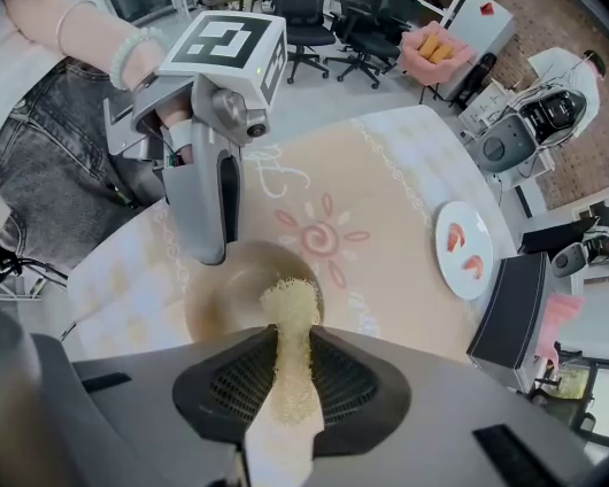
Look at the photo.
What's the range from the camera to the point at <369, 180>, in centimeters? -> Its depth is about 22.8cm.
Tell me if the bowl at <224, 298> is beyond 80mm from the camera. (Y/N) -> Y
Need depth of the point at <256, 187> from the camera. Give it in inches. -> Its depth is about 8.1in.
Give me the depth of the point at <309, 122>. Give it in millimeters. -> Around 1176mm.
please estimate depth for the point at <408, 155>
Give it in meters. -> Roughly 0.251m from the viewpoint.
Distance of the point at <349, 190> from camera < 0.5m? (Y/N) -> Y
